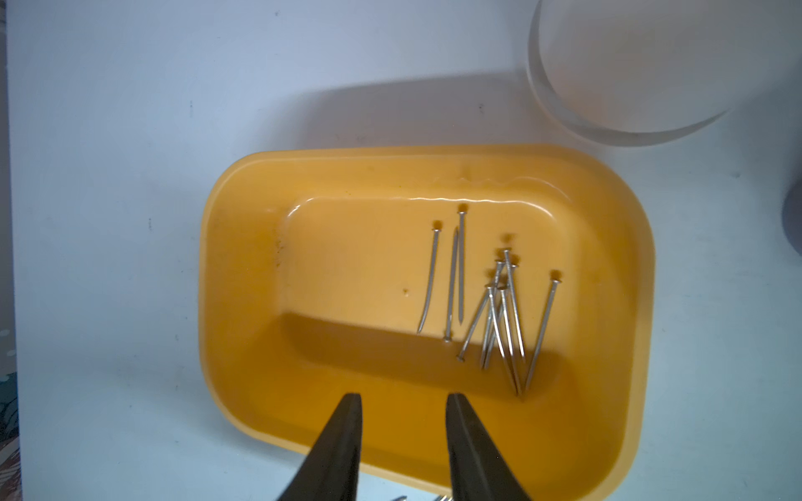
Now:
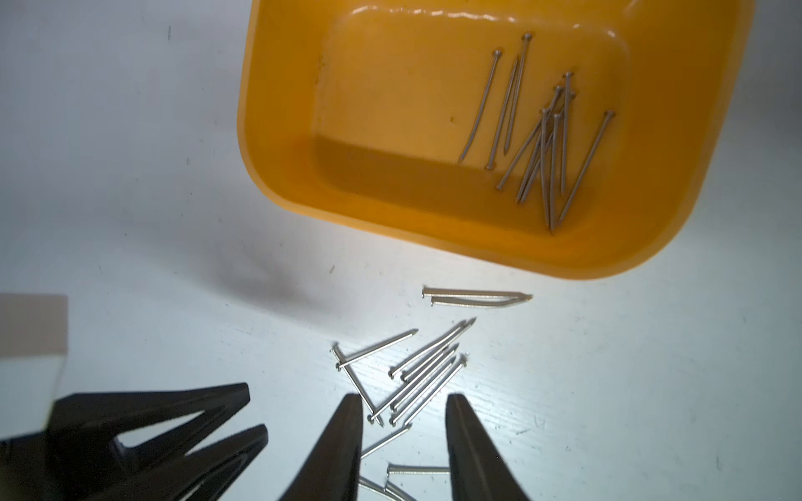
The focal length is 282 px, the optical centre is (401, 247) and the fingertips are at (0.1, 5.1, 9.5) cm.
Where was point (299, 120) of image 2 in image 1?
[263, 306]
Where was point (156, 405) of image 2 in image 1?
out of view
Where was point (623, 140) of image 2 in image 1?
[573, 301]
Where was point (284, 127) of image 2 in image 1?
[247, 329]
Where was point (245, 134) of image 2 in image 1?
[205, 350]
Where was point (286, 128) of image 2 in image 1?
[249, 328]
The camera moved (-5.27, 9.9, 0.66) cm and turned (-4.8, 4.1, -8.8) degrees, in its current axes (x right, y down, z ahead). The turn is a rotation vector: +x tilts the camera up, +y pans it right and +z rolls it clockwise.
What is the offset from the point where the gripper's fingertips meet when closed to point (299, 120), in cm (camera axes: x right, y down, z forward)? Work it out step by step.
Match in image 1: (263, 306)
Lens distortion: small, but non-square pixels can throw off triangulation
Estimated depth: about 21.1 cm
Right of the camera: about -7.7 cm
Down from the camera: about -8.9 cm
From the fingertips = (right, down, depth) - fingertips = (-7.7, -8.9, 21.1) - (0.1, 5.1, 9.5) = (-7.8, -14.0, 11.6) cm
Between the fingers? no
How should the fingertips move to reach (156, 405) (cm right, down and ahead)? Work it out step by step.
Match in image 1: out of view, so can't triangulate
Estimated depth: about 13.2 cm
Right of the camera: about -11.5 cm
Down from the camera: about 6.9 cm
From the fingertips = (right, down, depth) - fingertips = (-11.5, 6.9, 13.2) - (0.1, 5.1, 9.5) = (-11.6, 1.8, 3.7) cm
Between the fingers? no
